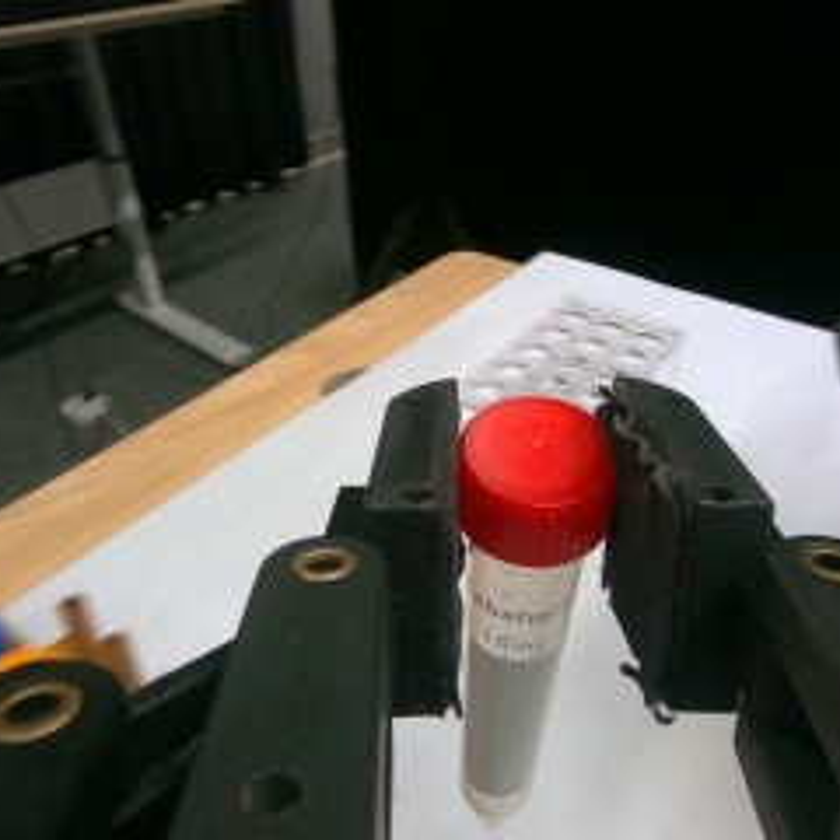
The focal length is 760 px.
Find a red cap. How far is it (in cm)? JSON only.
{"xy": [537, 477], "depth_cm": 9.1}
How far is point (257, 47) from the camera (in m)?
2.331
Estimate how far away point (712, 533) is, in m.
0.071
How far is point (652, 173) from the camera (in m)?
1.199
